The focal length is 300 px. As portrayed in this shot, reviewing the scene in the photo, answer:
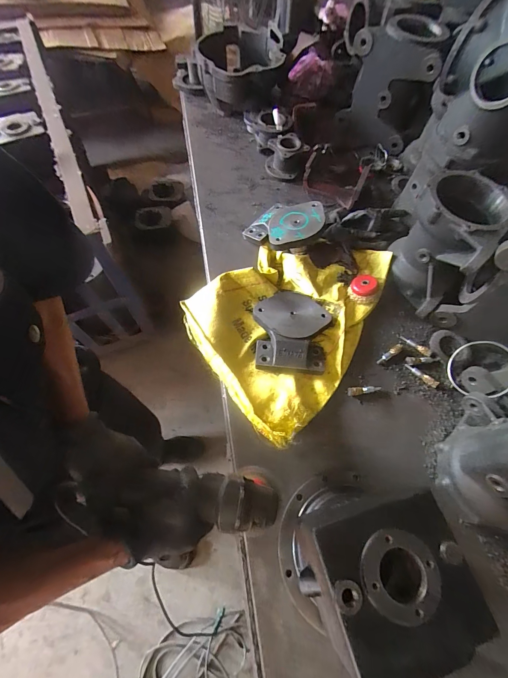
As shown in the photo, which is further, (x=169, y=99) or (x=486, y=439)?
(x=169, y=99)

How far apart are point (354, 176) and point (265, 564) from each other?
96.0 cm

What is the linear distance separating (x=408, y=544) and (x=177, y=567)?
0.962 metres

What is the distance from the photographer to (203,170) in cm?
97.8

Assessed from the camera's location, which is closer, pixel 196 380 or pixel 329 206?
pixel 329 206

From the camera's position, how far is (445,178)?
0.591 metres

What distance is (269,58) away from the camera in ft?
3.319

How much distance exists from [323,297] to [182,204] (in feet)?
3.626

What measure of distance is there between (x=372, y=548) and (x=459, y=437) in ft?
1.041

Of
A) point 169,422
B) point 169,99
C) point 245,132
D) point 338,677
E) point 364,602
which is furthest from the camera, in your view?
point 169,99

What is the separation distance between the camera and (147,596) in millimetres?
984

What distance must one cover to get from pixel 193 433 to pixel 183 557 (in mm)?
412

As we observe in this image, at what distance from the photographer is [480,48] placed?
0.483 meters

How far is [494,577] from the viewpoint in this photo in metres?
0.496

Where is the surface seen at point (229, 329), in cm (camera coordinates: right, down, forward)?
(-5.4, -2.1, 67.4)

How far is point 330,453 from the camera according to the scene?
567mm

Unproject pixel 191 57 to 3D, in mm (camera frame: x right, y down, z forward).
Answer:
(-210, -939, 1012)

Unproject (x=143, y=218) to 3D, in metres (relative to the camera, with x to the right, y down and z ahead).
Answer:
(-0.558, -0.612, 1.533)

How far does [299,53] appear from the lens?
875 mm

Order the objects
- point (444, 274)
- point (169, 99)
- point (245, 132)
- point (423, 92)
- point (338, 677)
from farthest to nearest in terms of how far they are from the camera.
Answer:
1. point (169, 99)
2. point (245, 132)
3. point (423, 92)
4. point (444, 274)
5. point (338, 677)

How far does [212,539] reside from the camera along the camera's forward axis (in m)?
1.058

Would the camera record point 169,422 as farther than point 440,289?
Yes

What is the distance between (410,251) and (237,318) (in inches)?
16.01
